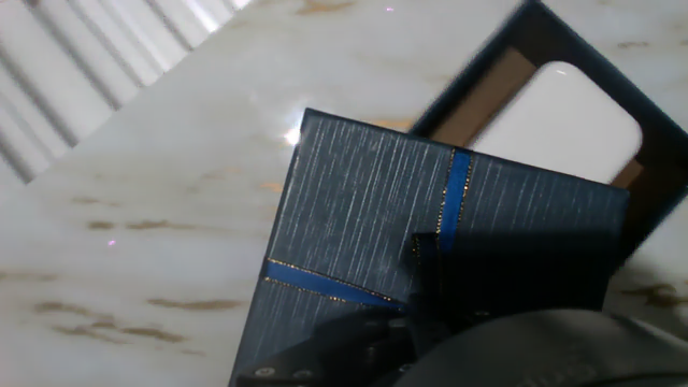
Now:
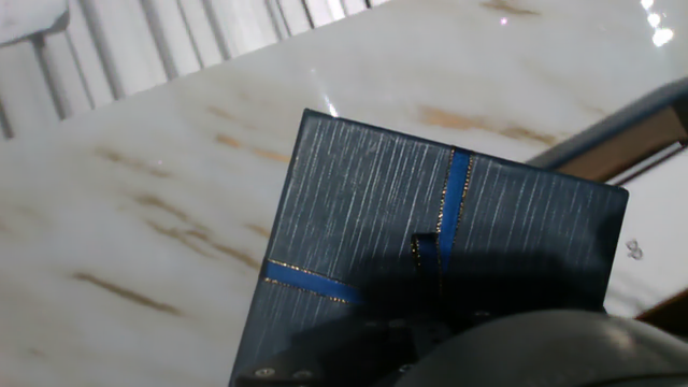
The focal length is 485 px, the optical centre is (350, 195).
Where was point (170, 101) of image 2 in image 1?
[32, 206]
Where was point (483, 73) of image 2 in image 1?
[324, 78]
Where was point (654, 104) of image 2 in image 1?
[499, 53]
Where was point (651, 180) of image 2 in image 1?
[498, 135]
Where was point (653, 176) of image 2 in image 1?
[498, 132]
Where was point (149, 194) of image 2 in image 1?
[42, 302]
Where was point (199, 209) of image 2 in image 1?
[93, 301]
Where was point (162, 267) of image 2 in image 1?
[77, 368]
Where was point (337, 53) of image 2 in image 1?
[176, 105]
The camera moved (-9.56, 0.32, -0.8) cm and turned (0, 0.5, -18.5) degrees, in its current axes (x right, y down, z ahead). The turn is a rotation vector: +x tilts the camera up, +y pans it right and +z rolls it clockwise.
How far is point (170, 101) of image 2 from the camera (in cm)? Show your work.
Same point in image 1: (32, 206)
Lens distortion: small
With the camera's turn undone = (32, 206) rotated by (0, -0.5, 18.5) degrees = (39, 103)
Parallax in x = 39 - 170 = -131 px
Pixels from centre = 39 - 350 = -311 px
Depth = (focal length * move right - pixels from centre * move ahead) / parallax = (485 * (-9.56) - (-311) * (-0.8)) / (-131) = (-4636.6 - 248.8) / (-131) = -4885.4 / (-131) = 37.3 cm
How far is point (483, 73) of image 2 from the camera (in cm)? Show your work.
Same point in image 1: (324, 78)
Lens distortion: small
With the camera's turn undone = (324, 78) rotated by (0, -0.5, 18.5) degrees = (358, 75)
Parallax in x = 358 - 483 = -125 px
Pixels from centre = 358 - 350 = 8 px
Depth = (focal length * move right - pixels from centre * move ahead) / parallax = (485 * (-9.56) - 8 * (-0.8)) / (-125) = (-4636.6 - (-6.4)) / (-125) = -4630.2 / (-125) = 37.0 cm
